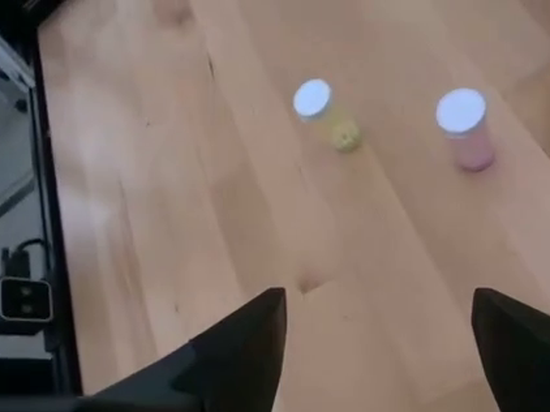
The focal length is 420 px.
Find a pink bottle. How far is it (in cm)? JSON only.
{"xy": [463, 106], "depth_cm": 22.7}
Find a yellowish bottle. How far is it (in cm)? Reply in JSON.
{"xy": [314, 108], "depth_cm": 26.7}
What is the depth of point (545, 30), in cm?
28.2
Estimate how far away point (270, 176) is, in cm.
34.7
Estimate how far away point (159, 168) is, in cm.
40.6
